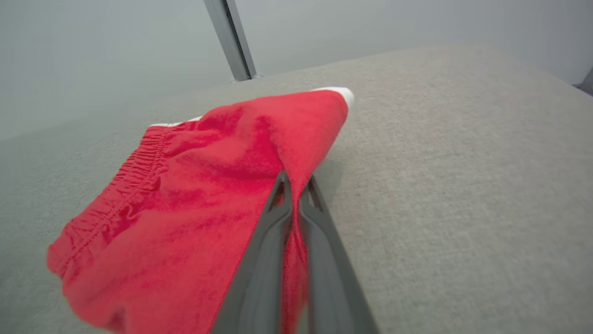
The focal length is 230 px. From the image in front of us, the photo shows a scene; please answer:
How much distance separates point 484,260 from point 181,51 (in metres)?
0.682

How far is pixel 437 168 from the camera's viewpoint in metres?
0.160

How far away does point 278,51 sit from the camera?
0.578m

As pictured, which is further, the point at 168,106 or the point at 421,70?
the point at 168,106

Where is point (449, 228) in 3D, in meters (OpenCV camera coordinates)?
(0.091, 0.038, 0.131)

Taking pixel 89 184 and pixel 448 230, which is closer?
pixel 448 230

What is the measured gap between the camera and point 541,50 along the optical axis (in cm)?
55.9

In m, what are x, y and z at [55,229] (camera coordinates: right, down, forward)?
(-0.201, 0.055, 0.179)

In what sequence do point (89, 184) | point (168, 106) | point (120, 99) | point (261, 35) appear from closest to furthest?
1. point (89, 184)
2. point (168, 106)
3. point (261, 35)
4. point (120, 99)

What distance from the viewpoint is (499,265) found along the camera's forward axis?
11.5 cm

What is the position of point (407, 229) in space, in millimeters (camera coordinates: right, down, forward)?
(68, 39, 135)

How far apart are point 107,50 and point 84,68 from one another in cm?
9.8

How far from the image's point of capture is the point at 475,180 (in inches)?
5.86

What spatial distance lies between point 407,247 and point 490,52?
29.8cm

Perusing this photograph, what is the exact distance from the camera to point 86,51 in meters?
0.548

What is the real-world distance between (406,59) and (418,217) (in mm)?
237

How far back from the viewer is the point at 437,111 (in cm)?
20.2

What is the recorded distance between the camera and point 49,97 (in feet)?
2.065

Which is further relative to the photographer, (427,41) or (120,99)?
(120,99)

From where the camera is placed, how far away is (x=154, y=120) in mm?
285

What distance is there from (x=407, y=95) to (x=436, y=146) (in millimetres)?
77

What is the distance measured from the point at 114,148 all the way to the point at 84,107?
612mm

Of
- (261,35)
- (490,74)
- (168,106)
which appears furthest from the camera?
(261,35)
